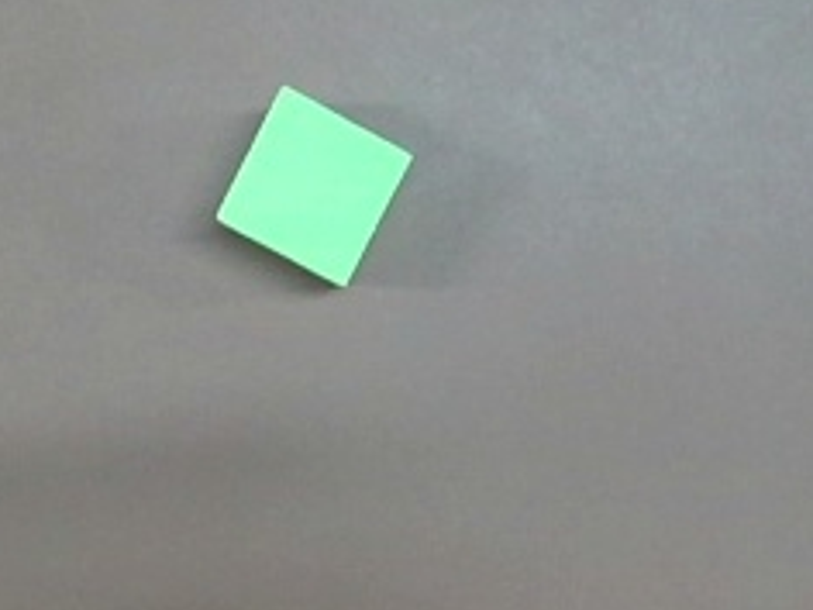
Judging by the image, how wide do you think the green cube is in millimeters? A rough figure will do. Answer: 60
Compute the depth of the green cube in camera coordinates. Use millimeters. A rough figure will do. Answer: 543
